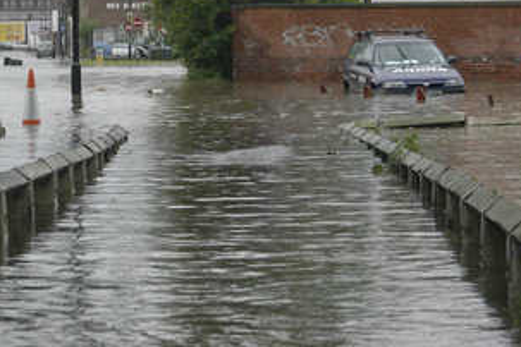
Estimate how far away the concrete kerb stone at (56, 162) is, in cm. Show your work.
Edges: (44, 162), (70, 162)
True size ≈ 24.7 cm
Size in the image = 70 - 44 = 26 px
Focal length ≈ 1460 px
Distance from the camera = focal length * true size / size in the image = 1460 * 24.7 / 26 = 1387.0 cm
